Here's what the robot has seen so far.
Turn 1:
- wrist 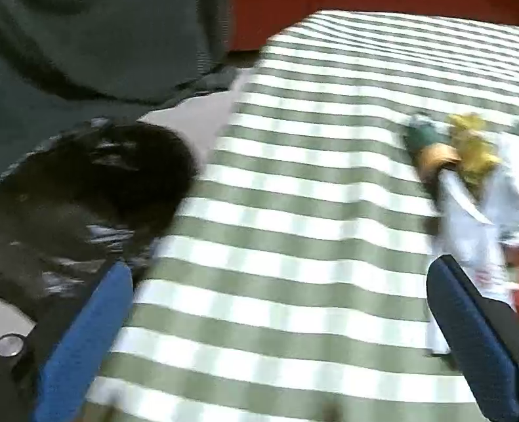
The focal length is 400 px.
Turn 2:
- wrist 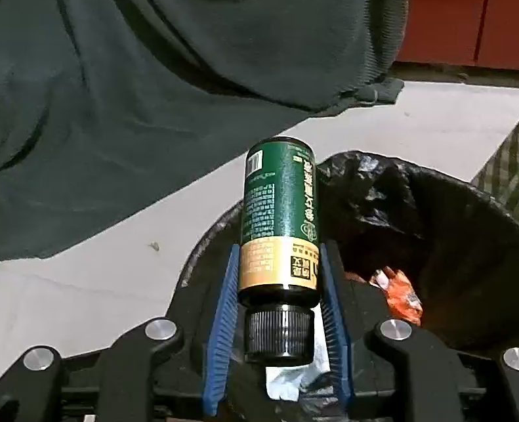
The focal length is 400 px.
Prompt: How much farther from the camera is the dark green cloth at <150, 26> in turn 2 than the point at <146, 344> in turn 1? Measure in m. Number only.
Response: 0.934

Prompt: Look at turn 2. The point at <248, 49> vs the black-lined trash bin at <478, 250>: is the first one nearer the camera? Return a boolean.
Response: false

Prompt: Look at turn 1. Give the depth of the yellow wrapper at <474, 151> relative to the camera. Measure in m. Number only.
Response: 0.240

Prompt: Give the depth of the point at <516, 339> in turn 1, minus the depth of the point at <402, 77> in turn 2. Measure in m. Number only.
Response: -1.192

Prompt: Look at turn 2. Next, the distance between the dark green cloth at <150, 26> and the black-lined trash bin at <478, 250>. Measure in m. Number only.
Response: 1.155

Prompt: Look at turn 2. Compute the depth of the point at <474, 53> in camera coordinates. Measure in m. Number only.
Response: 1.108

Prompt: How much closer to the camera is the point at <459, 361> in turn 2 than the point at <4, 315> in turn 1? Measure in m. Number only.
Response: 0.729

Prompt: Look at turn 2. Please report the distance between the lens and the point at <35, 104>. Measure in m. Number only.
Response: 1.031

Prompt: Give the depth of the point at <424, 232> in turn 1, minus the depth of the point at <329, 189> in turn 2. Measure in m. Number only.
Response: -0.065

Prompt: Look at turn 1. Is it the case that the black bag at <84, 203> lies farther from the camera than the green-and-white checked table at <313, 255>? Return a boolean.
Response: true

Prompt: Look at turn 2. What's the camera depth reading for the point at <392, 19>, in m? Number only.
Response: 1.040

